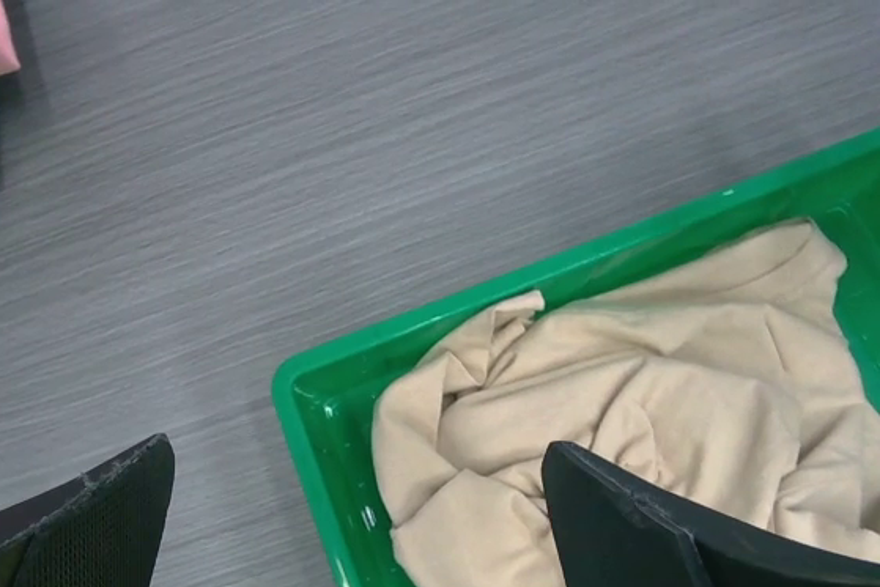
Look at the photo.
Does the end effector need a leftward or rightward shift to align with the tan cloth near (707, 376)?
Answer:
right
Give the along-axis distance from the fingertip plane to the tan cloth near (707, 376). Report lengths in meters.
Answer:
about 0.125 m
